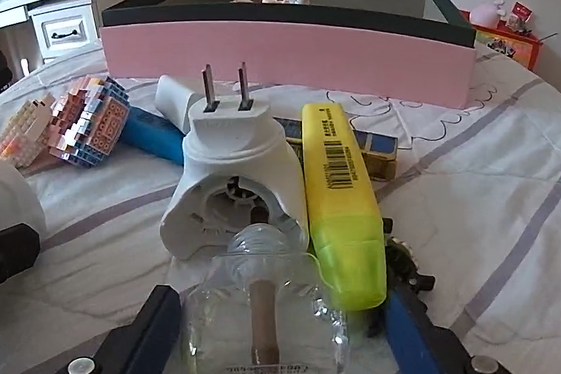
Q: Treating the image as a 2D array with row 0 at the bottom, is the black clip @ <408, 268> in a lower-numbered row than the yellow highlighter @ <341, 196>?
A: Yes
Q: A horizontal line sweeps up the photo from the bottom edge. Which of the black clip @ <408, 268> or the yellow highlighter @ <341, 196> does it touch first?
A: The black clip
